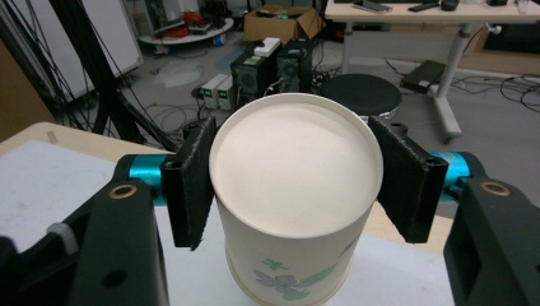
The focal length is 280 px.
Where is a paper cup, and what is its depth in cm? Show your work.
Location: (297, 158)
Edges: (217, 198), (373, 198)
Apparent size = 373 - 217 = 156 px
True size ~ 4.8 cm
Depth = focal length * true size / apparent size = 280 * 4.8 / 156 = 8.6 cm
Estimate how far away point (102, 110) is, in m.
1.364
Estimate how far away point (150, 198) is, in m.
0.068
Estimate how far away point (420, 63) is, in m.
2.224
